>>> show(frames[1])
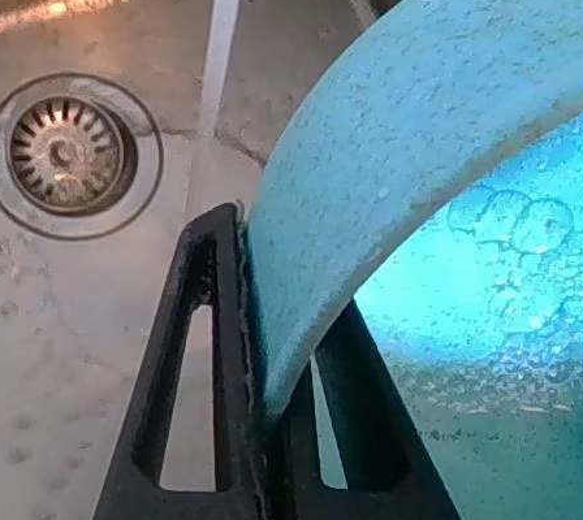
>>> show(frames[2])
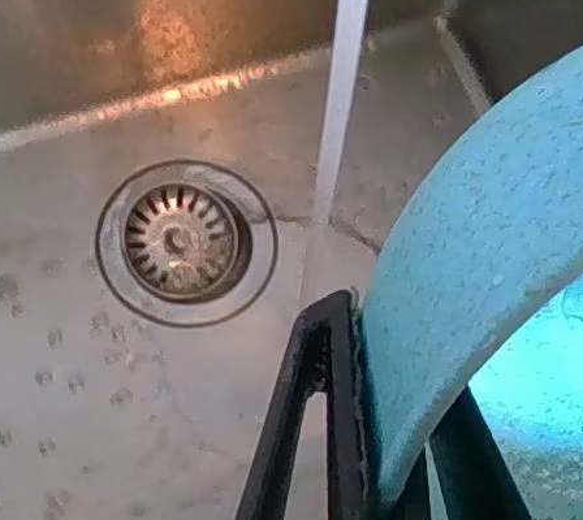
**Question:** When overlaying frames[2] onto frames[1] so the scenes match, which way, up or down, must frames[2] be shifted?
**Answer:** up

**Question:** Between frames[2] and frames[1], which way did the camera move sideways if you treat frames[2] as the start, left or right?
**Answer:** right

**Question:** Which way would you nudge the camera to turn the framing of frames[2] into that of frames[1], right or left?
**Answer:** right

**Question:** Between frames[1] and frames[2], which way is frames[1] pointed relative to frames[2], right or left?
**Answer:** right

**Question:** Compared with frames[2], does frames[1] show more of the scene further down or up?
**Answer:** down

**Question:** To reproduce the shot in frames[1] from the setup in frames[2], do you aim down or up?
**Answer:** down

